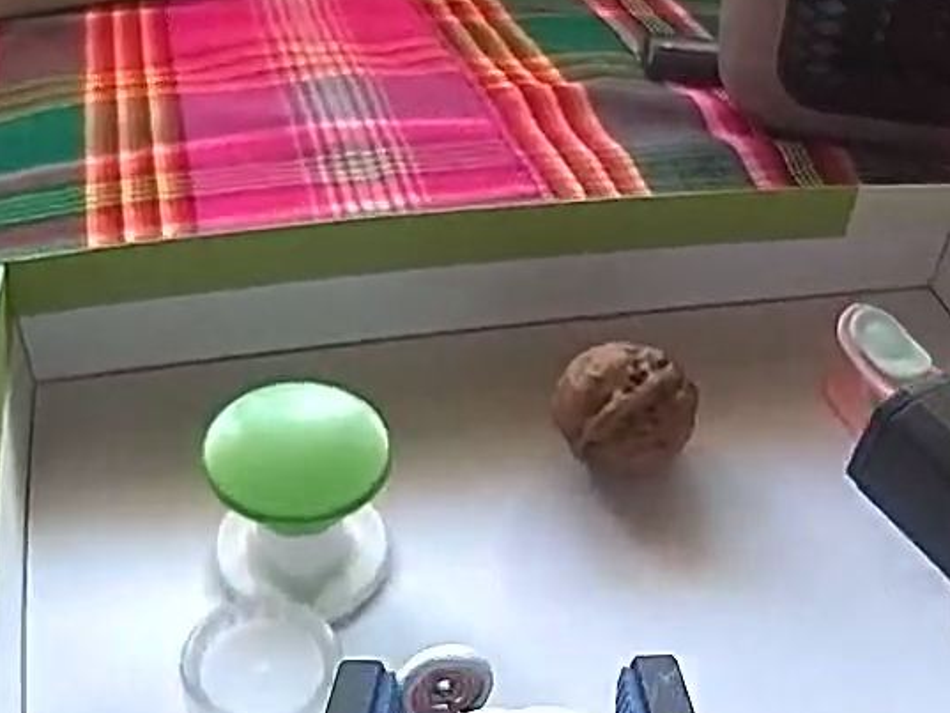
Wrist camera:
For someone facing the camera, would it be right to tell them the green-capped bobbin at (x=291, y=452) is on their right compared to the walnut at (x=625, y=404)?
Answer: yes
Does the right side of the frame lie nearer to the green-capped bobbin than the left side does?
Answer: no
